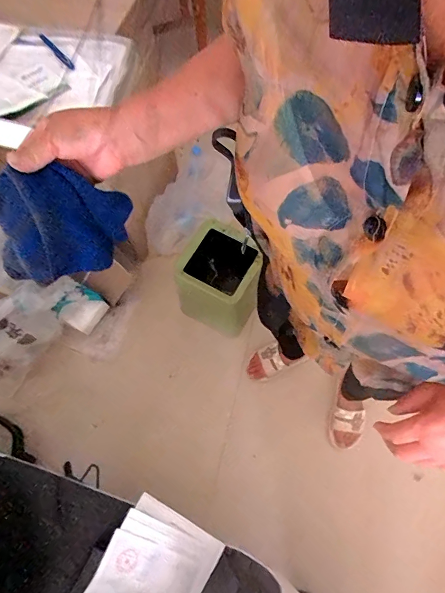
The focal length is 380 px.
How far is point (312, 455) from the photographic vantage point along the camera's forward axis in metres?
1.152

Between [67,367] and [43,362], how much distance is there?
0.076 m

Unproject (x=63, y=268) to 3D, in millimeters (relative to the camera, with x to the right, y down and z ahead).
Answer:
(-188, -33, 444)

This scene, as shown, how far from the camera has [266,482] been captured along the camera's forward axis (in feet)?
3.660

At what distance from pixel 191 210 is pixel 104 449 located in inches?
33.33

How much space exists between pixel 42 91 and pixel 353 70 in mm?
695

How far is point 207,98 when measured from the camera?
0.390 metres

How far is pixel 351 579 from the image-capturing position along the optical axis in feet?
3.397

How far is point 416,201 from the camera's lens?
0.653 feet

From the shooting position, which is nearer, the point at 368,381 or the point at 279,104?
the point at 279,104

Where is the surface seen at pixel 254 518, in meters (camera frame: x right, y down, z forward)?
(0.090, 0.628, 1.065)

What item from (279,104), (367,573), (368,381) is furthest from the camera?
(367,573)

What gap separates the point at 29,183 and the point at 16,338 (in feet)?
3.151

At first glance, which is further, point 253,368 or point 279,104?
point 253,368

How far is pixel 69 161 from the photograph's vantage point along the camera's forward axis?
0.395 metres

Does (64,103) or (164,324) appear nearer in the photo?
(64,103)

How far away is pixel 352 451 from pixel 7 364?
1109mm

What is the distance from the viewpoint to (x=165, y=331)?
1347mm

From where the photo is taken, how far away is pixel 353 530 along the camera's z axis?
3.564 ft

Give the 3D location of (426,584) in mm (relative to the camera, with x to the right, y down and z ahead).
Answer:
(571, 805, 1056)

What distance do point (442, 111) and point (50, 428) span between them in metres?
1.329

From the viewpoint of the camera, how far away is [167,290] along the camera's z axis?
1.370 meters

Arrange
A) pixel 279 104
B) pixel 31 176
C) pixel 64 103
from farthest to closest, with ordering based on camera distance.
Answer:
pixel 64 103, pixel 31 176, pixel 279 104
